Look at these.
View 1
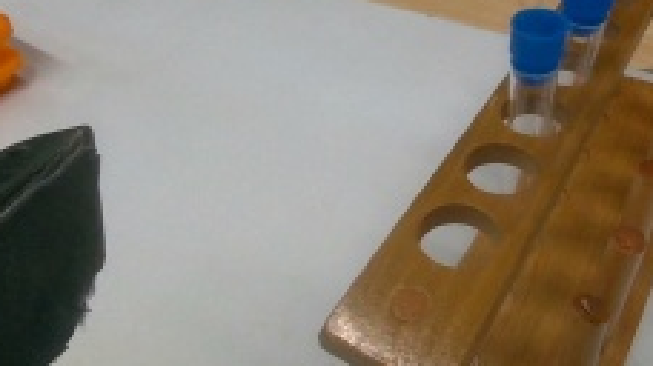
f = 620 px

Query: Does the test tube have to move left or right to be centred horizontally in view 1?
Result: left
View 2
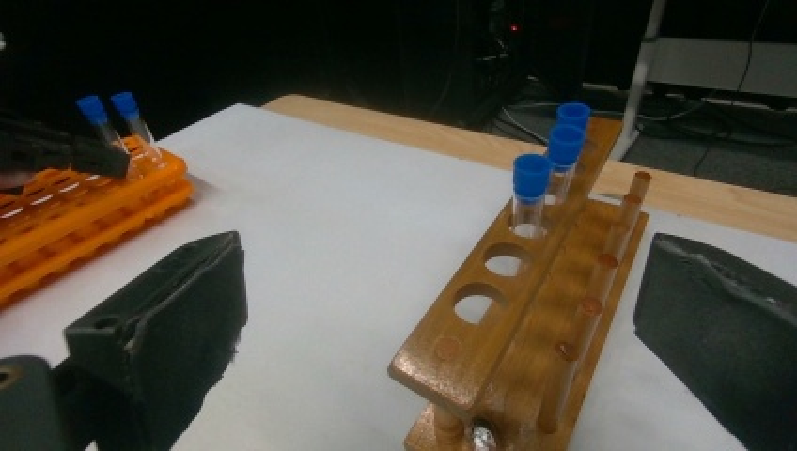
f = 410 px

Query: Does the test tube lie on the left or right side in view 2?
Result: right
